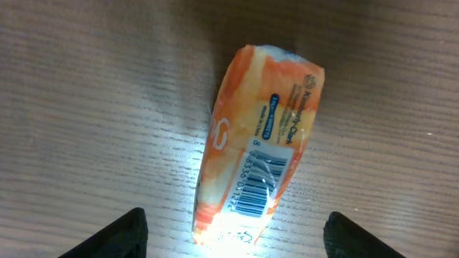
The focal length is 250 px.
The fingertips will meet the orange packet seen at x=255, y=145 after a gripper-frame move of 7 mm to the right, 36 mm up and 1 mm back.
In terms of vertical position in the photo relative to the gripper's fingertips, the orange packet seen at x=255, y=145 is further up.
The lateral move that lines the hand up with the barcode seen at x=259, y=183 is 8 mm to the right.
